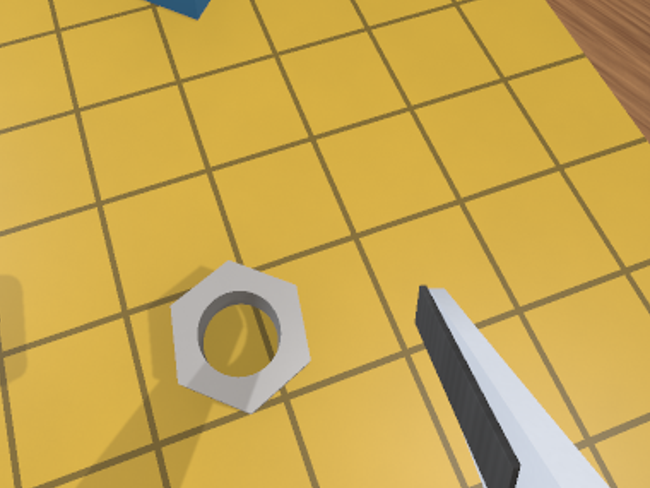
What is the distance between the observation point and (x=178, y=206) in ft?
0.627

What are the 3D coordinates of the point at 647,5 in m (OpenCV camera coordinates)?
(0.139, -0.106, 0.245)

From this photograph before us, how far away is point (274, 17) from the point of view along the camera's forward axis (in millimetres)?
221

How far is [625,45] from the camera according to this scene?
9.34 inches

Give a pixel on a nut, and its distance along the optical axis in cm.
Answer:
(226, 295), 16.7 cm

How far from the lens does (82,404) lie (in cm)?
16.8

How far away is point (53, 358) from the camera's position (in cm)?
17.1

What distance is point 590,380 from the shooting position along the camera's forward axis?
0.630 ft

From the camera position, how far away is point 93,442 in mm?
166

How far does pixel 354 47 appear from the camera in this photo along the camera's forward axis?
0.221 meters

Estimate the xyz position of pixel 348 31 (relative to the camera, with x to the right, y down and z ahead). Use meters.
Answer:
(0.009, -0.091, 0.223)
